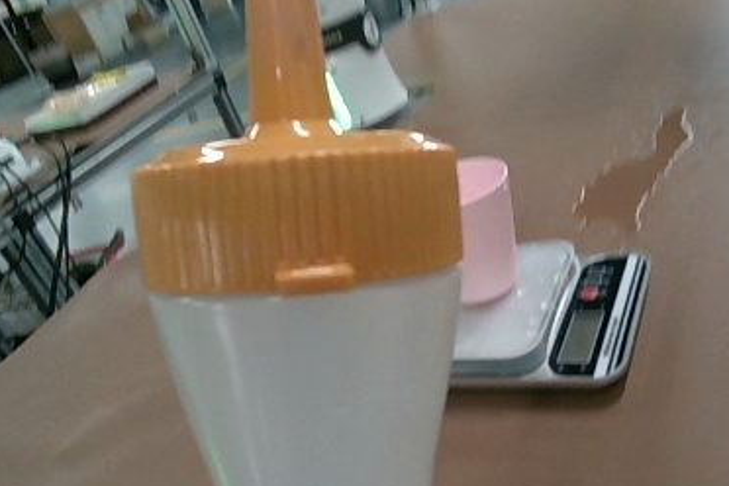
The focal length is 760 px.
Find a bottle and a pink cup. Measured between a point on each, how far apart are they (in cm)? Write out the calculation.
Bottle: at (302, 242), depth ≈ 9.6 cm
Pink cup: at (488, 263), depth ≈ 52.2 cm
Difference across the image ≈ 8.3 cm
Depth difference = 52.2 - 9.6 = 42.6 cm
Distance = √(difference across the image² + depth difference²) = √(8.3² + 42.6²) = 43.4 cm
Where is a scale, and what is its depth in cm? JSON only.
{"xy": [563, 330], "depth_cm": 51.6}
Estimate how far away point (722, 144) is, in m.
0.704
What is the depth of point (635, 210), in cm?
65.6
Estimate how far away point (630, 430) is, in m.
0.451
